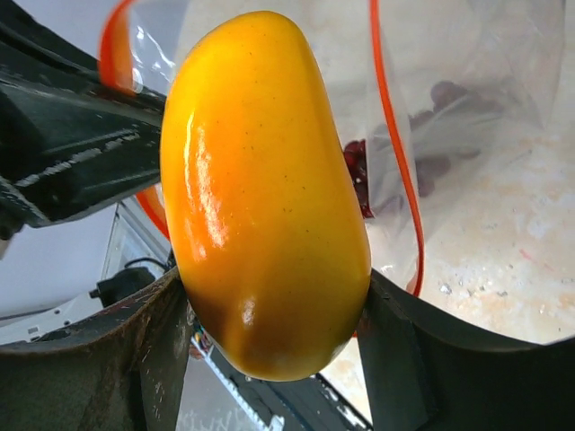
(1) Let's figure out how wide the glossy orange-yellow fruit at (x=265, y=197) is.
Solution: 56 mm or so.
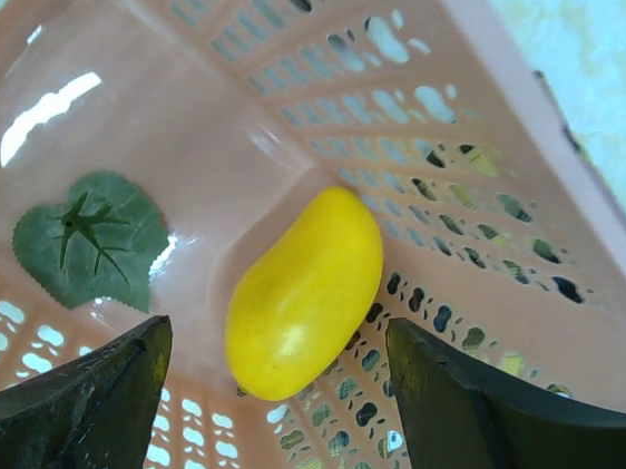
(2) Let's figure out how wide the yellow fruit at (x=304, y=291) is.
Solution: 66 mm or so.
